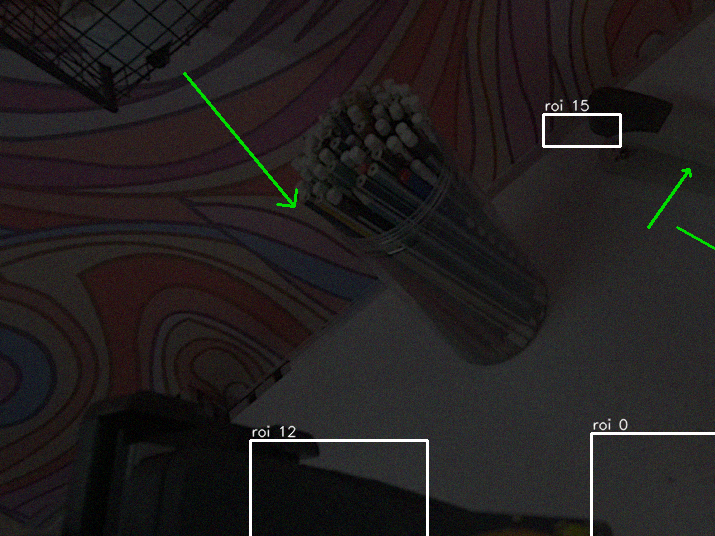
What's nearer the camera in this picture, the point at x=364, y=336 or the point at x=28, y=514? That would be the point at x=364, y=336.
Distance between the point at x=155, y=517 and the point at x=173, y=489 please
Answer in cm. Roughly 0.5cm.
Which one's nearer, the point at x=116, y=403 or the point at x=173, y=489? Pretty sure it's the point at x=173, y=489.
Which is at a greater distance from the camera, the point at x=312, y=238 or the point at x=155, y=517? The more distant is the point at x=312, y=238.
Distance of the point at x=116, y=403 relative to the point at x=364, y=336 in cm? Roughly 41.5cm.
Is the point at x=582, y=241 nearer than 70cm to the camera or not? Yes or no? Yes
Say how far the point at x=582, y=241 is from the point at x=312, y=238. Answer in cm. ~25.3cm
